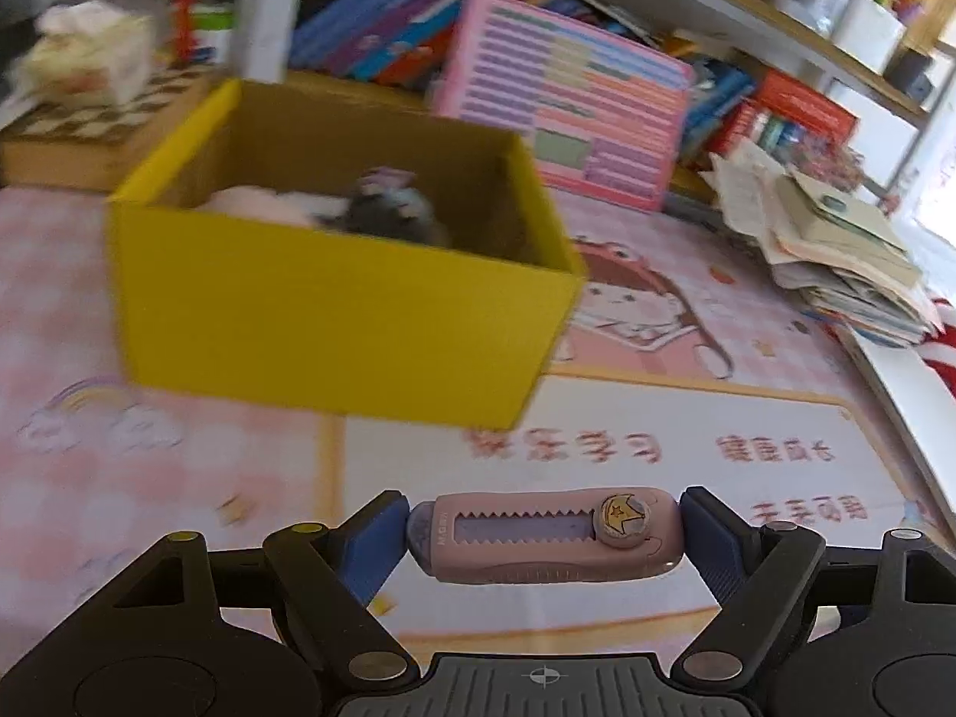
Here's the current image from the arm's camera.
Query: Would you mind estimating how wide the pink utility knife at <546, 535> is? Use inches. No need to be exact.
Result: 1 inch.
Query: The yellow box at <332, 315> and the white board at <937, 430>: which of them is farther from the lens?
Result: The white board.
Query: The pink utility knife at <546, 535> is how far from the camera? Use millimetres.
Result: 132 millimetres.
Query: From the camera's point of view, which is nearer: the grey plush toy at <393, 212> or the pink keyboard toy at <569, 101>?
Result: The grey plush toy.
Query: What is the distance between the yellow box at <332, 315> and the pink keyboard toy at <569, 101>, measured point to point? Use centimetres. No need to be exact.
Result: 50 centimetres.
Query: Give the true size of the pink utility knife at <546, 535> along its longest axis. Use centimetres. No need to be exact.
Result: 7 centimetres.
